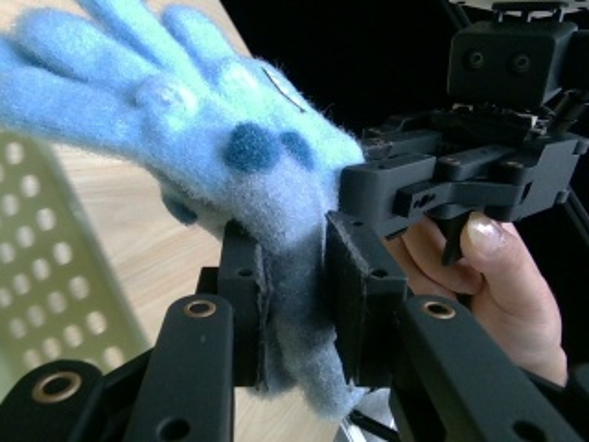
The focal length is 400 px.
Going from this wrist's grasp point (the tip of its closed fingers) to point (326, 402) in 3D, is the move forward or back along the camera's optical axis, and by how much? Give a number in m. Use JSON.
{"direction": "back", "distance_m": 0.028}

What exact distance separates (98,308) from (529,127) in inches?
7.54

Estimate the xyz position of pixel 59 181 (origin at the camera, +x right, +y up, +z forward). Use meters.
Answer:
(-0.091, 0.015, 0.146)

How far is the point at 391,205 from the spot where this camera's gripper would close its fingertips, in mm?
37

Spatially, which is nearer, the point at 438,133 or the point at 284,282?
the point at 284,282

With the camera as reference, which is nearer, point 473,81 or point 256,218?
point 256,218

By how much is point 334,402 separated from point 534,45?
170mm

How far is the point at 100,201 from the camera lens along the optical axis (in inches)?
10.29

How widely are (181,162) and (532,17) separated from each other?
0.604 feet

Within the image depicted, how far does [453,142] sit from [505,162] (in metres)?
0.050

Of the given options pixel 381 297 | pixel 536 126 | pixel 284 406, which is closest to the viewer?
pixel 381 297

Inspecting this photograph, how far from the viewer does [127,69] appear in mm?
81

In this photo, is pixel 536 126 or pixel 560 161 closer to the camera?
pixel 560 161

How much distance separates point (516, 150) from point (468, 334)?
128 mm

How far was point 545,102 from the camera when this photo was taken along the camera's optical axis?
7.24 inches

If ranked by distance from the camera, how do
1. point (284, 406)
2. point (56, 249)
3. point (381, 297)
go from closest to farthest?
point (381, 297) → point (56, 249) → point (284, 406)

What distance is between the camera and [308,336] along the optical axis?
8.3 centimetres

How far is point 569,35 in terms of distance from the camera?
0.577 ft

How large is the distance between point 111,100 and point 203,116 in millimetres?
19

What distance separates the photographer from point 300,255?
8.6cm

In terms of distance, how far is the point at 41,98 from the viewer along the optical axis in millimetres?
71

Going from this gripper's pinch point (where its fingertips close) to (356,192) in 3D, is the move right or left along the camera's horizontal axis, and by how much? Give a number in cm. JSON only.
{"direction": "right", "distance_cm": 1.9}

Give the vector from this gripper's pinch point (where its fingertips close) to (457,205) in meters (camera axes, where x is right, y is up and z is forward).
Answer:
(0.059, 0.013, 0.036)

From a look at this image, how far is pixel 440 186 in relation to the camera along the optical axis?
0.449 ft

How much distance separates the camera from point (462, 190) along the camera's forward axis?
0.142m

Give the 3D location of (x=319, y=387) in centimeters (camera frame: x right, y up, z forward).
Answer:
(0.5, -3.5, 8.5)

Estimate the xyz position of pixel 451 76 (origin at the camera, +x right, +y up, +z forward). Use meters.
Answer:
(0.077, 0.072, 0.205)
